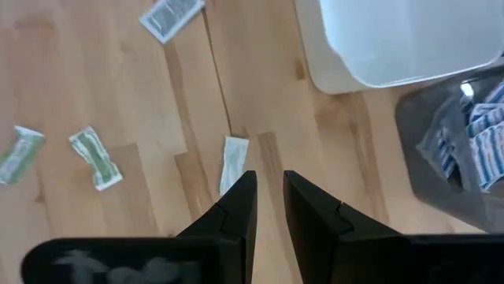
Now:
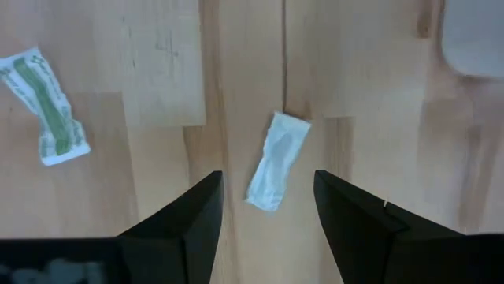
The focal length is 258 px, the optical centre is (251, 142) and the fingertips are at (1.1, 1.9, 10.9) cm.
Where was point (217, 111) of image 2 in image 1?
[192, 142]
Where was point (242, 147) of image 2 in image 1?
[211, 161]
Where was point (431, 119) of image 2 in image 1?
[322, 123]
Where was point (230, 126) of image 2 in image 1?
[201, 150]
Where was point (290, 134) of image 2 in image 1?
[238, 147]
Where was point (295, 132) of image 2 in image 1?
[241, 146]
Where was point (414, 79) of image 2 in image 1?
[304, 102]
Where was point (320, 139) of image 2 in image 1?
[257, 147]
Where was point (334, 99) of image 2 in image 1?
[260, 122]
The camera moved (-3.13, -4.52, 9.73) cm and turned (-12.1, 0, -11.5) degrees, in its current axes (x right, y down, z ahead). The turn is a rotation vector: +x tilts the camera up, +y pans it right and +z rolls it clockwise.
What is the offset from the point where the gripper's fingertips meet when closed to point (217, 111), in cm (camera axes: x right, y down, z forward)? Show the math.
Match in image 1: (192, 142)
Lens distortion: small
With the camera's turn undone = (192, 142) rotated by (12.1, 0, 11.5) degrees = (197, 75)
Shift in y = 75 − 111 = -36 px
Pixels from centre = 75 − 142 = -67 px
Depth = (focal length × move down − pixels from centre × move ahead) ÷ shift = (258 × (-4.52) − (-67) × 9.73) ÷ (-36) = (-1166.16 − (-651.91)) ÷ (-36) = -514.25 ÷ (-36) = 14.3 cm
Right of the camera = (x − centre x) × depth ÷ focal length = (217 − 251) × 14.3 ÷ 258 = -1.9 cm
Down from the camera = (y − centre y) × depth ÷ focal length = (111 − 142) × 14.3 ÷ 258 = -1.7 cm
From the fingertips = (right, down, depth) − fingertips = (-1.9, -1.7, 14.3) − (1.1, 1.9, 10.9) = (-3.0, -3.6, 3.4) cm
Would closing now pinch that exact spot? no
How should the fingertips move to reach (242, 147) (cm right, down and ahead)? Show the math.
Match in image 1: (211, 161)
Lens distortion: small
With the camera's turn undone = (211, 161) rotated by (12.1, 0, 11.5) degrees = (213, 98)
Shift in y = 98 − 147 = -49 px
Pixels from centre = 98 − 142 = -44 px
Depth = (focal length × move down − pixels from centre × move ahead) ÷ shift = (258 × (-4.52) − (-44) × 9.73) ÷ (-49) = (-1166.16 − (-428.12)) ÷ (-49) = -738.04 ÷ (-49) = 15.1 cm
Right of the camera = (x − centre x) × depth ÷ focal length = (242 − 251) × 15.1 ÷ 258 = -0.5 cm
Down from the camera = (y − centre y) × depth ÷ focal length = (147 − 142) × 15.1 ÷ 258 = 0.3 cm
From the fingertips = (right, down, depth) − fingertips = (-0.5, 0.3, 15.1) − (1.1, 1.9, 10.9) = (-1.6, -1.6, 4.2) cm
Would closing now pinch that exact spot? no
